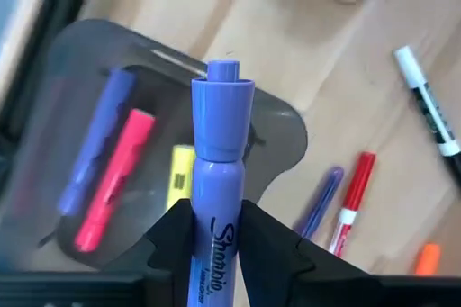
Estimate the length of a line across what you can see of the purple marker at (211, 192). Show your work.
True size ≈ 1.5 cm
Endpoints: (193, 192), (242, 193)
Size in the image = √((242 − 193)² + (193 − 192)²) = 49 px
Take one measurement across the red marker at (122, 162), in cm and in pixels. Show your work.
True size ≈ 11.7 cm
Endpoints: (84, 251), (144, 112)
Size in the image = √((144 − 84)² + (251 − 112)²) = 151 px
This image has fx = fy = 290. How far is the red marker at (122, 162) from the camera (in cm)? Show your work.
Distance from the camera = focal length × true size ÷ size in the image = 290 × 11.7 ÷ 151 = 22.5 cm
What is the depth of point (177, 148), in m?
0.21
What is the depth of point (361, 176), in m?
0.22
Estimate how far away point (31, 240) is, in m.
0.25
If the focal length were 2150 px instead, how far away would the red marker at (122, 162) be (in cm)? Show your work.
Distance from the camera = focal length × true size ÷ size in the image = 2150 × 11.7 ÷ 151 = 166.6 cm
